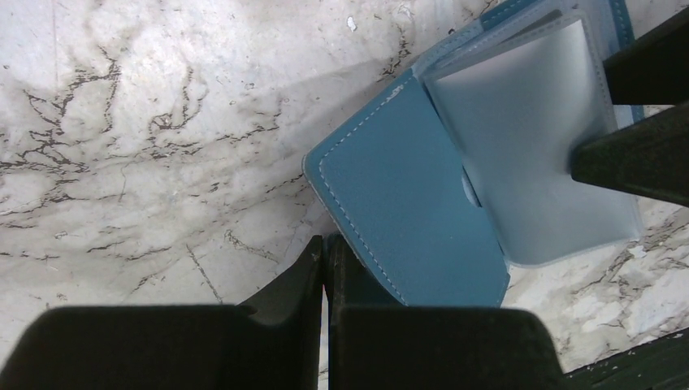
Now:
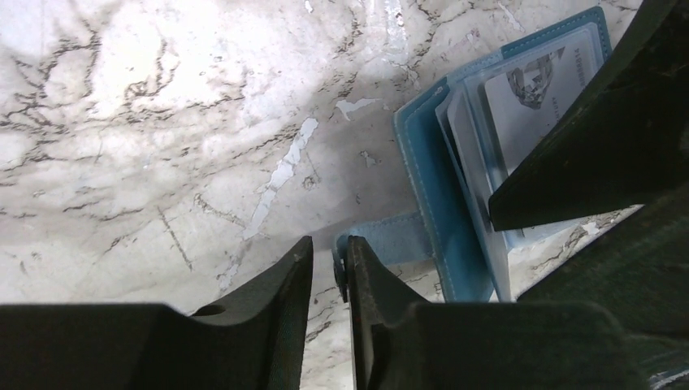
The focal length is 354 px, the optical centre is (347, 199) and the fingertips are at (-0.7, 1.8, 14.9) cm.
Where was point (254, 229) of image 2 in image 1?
[288, 264]
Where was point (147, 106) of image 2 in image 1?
[173, 139]
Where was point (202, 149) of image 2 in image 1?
[233, 184]
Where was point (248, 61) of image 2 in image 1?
[283, 87]
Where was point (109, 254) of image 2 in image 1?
[137, 293]
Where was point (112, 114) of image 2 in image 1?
[135, 149]
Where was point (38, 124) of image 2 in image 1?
[56, 163]
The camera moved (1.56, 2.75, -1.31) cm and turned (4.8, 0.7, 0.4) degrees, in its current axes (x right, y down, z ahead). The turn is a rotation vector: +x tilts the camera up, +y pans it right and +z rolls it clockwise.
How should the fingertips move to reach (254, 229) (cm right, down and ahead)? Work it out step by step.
In image 1: (288, 264)
Lens distortion: small
Corrected for the turn = (288, 264) rotated by (-4.8, -0.7, -0.4) degrees = (283, 296)
Shift in y = 296 - 229 = 67 px
Pixels from centre = 296 - 199 = 97 px
Depth = (focal length * move down - pixels from centre * move ahead) / shift = (354 * 2.75 - 97 * (-1.31)) / 67 = (973.5 - (-127.07)) / 67 = 1100.57 / 67 = 16.4 cm
Right of the camera = (x - centre x) * depth / focal length = (254 - 347) * 16.4 / 354 = -4.3 cm
Down from the camera = (y - centre y) * depth / focal length = (229 - 199) * 16.4 / 354 = 1.4 cm
Offset = (right, down, depth) - fingertips = (-4.3, 1.4, 16.4) - (-0.7, 1.8, 14.9) = (-3.6, -0.4, 1.5) cm
Is that point where the fingertips would close? maybe
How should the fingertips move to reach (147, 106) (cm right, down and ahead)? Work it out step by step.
In image 1: (173, 139)
Lens distortion: small
Corrected for the turn = (173, 139) rotated by (-4.8, -0.7, -0.4) degrees = (169, 170)
Shift in y = 170 - 106 = 64 px
Pixels from centre = 170 - 199 = -29 px
Depth = (focal length * move down - pixels from centre * move ahead) / shift = (354 * 2.75 - (-29) * (-1.31)) / 64 = (973.5 - 37.99) / 64 = 935.51 / 64 = 14.6 cm
Right of the camera ≈ -8.4 cm
Down from the camera ≈ -3.9 cm
Offset = (right, down, depth) - fingertips = (-8.4, -3.9, 14.6) - (-0.7, 1.8, 14.9) = (-7.7, -5.7, -0.3) cm
Is that point where the fingertips would close? no
